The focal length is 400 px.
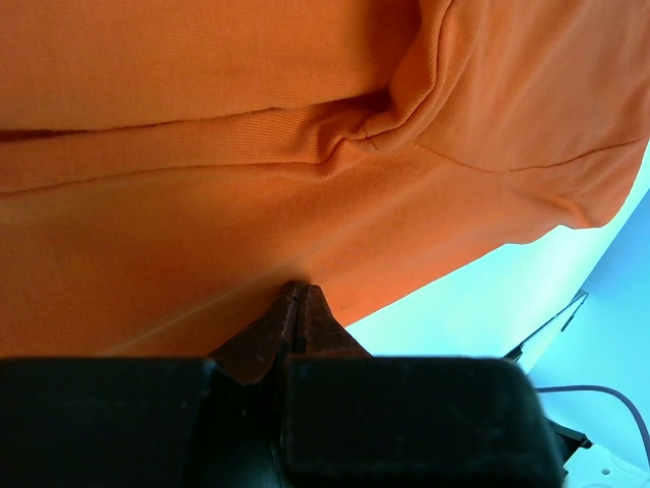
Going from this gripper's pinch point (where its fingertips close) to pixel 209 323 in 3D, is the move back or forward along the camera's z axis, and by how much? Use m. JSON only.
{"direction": "back", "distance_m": 0.024}

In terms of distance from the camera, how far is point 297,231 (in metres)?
0.121

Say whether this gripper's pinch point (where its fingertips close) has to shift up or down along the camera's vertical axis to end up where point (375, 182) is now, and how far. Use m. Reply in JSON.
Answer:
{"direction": "up", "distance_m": 0.038}

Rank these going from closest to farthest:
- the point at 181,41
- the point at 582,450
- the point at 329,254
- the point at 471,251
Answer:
1. the point at 181,41
2. the point at 329,254
3. the point at 471,251
4. the point at 582,450

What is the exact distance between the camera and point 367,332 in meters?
0.213

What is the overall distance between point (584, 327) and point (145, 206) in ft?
2.506

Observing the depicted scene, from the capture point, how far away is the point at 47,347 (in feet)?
0.305

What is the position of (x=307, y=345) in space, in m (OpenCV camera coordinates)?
(-0.002, 0.022, 0.089)

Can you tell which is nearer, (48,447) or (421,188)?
(48,447)

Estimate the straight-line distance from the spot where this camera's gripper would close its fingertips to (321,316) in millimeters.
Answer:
42

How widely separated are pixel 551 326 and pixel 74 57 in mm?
702

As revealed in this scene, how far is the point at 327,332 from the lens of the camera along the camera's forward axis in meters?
0.096

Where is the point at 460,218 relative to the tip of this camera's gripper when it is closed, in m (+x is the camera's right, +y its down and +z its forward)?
(0.068, -0.030, 0.024)

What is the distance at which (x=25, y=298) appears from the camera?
0.085 metres

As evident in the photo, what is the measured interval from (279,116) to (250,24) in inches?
0.87

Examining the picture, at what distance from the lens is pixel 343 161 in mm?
111

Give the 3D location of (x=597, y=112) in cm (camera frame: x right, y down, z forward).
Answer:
(13.8, -6.6, 19.3)

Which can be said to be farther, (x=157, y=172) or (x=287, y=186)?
(x=287, y=186)

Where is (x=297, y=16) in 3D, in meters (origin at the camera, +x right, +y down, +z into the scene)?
(-0.004, -0.050, 0.086)

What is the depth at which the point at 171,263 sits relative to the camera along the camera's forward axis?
0.340 feet

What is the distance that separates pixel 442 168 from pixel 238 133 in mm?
83

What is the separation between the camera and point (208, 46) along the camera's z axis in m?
0.078

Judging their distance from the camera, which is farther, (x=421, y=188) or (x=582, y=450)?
(x=582, y=450)

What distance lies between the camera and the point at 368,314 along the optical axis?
0.188m

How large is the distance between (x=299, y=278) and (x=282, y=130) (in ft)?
0.187

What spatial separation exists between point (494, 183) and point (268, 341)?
0.131 metres

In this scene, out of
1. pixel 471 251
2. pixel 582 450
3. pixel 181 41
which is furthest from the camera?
pixel 582 450
